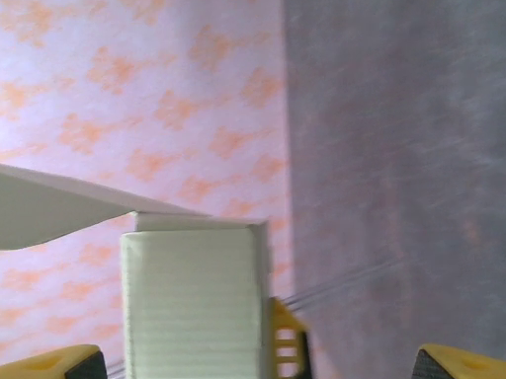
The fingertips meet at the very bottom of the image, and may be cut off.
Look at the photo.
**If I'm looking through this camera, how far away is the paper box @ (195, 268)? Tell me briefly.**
Looks like 12 centimetres.

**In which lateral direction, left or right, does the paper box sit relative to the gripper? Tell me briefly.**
Easy: left.

